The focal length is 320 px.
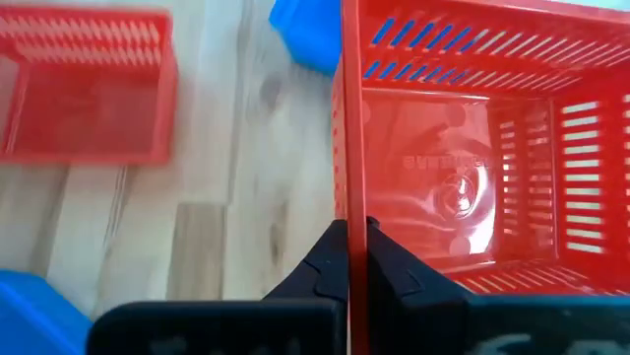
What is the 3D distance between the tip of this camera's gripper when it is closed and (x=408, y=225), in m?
0.087

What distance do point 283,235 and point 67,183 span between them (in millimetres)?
175

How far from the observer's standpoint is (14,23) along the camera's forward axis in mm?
231

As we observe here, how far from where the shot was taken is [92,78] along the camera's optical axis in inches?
10.71

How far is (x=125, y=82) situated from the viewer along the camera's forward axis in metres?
0.274

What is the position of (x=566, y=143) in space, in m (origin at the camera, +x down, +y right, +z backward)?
(-0.022, 0.157, -0.202)

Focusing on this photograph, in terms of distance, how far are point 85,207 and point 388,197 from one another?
232 millimetres

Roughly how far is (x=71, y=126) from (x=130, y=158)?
0.216 ft

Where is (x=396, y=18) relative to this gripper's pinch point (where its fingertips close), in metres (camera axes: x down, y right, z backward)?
(-0.084, 0.020, -0.020)

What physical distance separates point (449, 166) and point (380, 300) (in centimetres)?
14.3

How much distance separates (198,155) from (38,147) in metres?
0.124

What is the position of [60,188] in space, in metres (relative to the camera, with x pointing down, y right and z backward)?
(0.008, -0.205, -0.248)

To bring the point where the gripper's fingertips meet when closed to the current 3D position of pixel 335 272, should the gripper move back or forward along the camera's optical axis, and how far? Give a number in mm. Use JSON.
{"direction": "back", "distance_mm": 40}

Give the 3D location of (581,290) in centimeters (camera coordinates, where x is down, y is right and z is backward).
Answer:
(6.2, 14.5, -17.6)

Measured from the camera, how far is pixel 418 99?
19.4 cm

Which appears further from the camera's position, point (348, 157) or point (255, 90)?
point (255, 90)

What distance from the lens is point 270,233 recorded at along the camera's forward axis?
0.835 feet

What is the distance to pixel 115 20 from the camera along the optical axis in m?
0.229

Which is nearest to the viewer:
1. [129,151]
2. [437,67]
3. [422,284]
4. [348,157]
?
[422,284]

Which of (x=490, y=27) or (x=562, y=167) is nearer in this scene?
(x=490, y=27)

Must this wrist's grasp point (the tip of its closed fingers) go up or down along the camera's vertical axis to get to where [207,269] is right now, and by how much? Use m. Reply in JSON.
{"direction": "down", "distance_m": 0.051}

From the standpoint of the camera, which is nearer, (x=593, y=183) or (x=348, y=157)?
(x=348, y=157)

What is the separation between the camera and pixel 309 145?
276 mm

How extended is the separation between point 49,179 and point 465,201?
1.010 feet

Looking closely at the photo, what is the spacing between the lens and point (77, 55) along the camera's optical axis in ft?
0.859

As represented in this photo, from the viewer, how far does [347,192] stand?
89mm

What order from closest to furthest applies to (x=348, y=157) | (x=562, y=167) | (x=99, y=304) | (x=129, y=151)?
1. (x=348, y=157)
2. (x=562, y=167)
3. (x=99, y=304)
4. (x=129, y=151)
